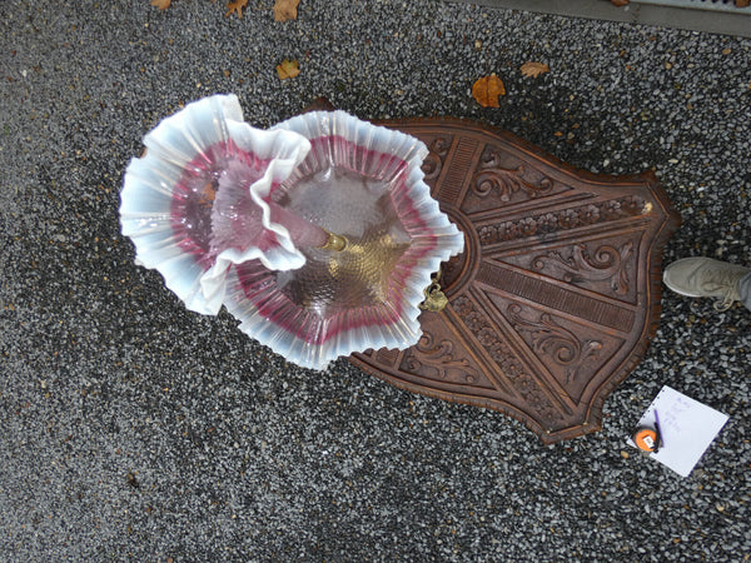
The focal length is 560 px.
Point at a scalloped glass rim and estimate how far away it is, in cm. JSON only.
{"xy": [414, 269], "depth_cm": 74.4}
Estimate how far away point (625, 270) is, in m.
1.053
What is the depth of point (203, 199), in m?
0.559
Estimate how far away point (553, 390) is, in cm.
110.2
